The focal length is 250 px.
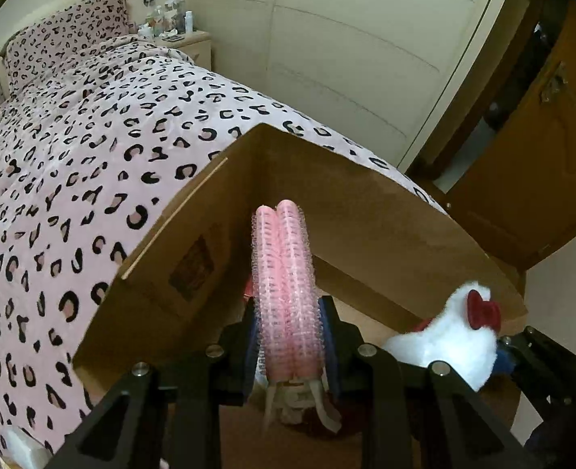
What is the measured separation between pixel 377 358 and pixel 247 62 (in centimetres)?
140.6

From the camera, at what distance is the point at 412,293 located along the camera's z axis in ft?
0.594

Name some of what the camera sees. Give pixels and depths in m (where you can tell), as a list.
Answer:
- brown wooden door [559,138]
- open cardboard box [362,195]: 0.142 m
- pink hair roller [288,275]: 0.101 m
- white wardrobe [357,49]: 0.690 m
- pink leopard-print cover [75,162]
- white plush cat [454,337]: 0.084 m

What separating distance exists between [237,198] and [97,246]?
23.1 centimetres

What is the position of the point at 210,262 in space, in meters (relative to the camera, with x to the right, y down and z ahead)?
(-0.048, 0.017, 0.148)

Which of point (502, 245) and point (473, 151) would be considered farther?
point (473, 151)

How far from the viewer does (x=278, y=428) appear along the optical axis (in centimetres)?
18.2

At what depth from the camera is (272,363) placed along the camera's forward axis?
0.087 meters

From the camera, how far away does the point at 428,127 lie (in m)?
0.707

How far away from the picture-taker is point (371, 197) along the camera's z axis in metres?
0.140

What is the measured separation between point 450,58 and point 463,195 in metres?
0.600

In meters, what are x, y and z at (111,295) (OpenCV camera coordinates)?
(-0.063, 0.021, 0.070)

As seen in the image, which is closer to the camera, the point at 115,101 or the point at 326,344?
the point at 326,344

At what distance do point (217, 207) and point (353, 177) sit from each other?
0.076m

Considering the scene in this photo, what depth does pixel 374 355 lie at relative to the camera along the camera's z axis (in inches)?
2.88

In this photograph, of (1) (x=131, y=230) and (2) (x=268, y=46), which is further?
(2) (x=268, y=46)

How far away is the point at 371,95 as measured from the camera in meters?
0.790

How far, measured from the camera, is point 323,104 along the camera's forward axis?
38.27 inches
